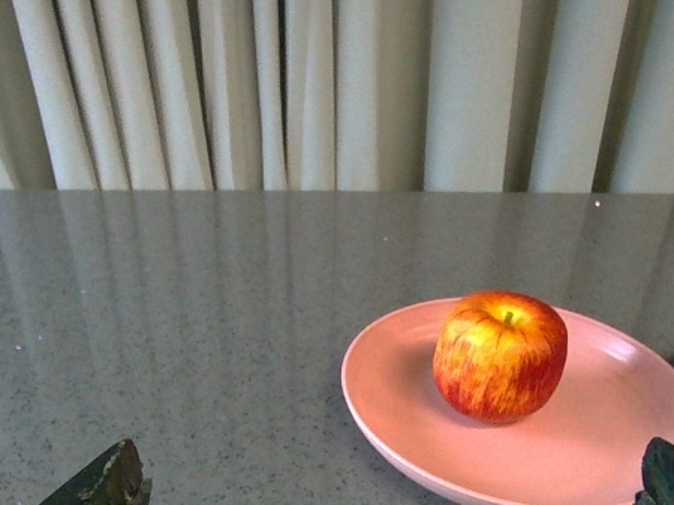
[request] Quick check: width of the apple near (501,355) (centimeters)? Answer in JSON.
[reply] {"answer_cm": 6.7}
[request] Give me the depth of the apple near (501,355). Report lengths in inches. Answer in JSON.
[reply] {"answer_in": 11.9}
